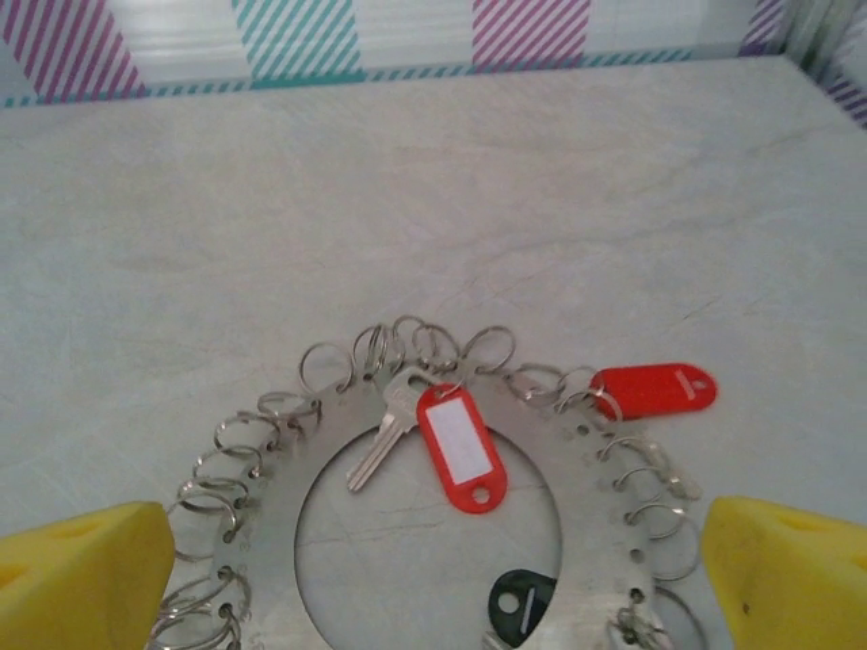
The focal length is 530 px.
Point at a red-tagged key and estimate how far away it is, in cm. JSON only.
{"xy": [384, 436], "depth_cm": 20.0}
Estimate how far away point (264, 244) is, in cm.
27.6
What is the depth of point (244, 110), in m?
0.370
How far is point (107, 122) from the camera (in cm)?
37.0
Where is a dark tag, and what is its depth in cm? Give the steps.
Pixel: (522, 603)
Edges: (490, 591), (541, 617)
Size in the image = √((541 - 490)² + (617 - 591)²) = 57 px
Real size ≈ 1.6 cm
Distance from the camera = focal length · real size / size in the image = 530 · 1.6 / 57 = 14.9 cm
